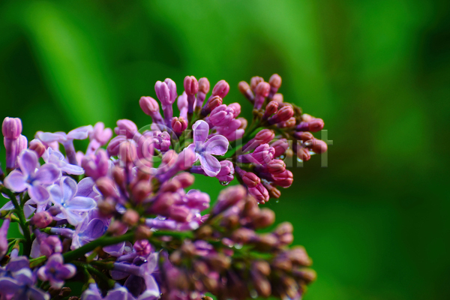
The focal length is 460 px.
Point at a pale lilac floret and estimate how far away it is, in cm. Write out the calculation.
Pixel: (32, 176)
Edge pixels: (11, 172), (54, 181)
Size in the image = √((54 − 11)² + (181 − 172)²) = 44 px
True size ≈ 1.3 cm
Distance = focal length × true size ÷ size in the image = 460 × 1.3 ÷ 44 = 13.6 cm
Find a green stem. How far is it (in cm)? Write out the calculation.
Pixel: (96, 244)
Edge pixels: (63, 257), (133, 232)
Size in the image = √((133 − 63)² + (257 − 232)²) = 74 px
True size ≈ 2.1 cm
Distance = focal length × true size ÷ size in the image = 460 × 2.1 ÷ 74 = 13.1 cm
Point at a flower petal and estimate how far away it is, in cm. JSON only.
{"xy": [80, 204], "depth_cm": 13.8}
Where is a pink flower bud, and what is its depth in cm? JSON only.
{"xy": [96, 164], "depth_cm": 13.0}
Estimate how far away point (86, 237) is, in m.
0.14
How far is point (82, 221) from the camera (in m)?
0.14
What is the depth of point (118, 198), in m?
0.12
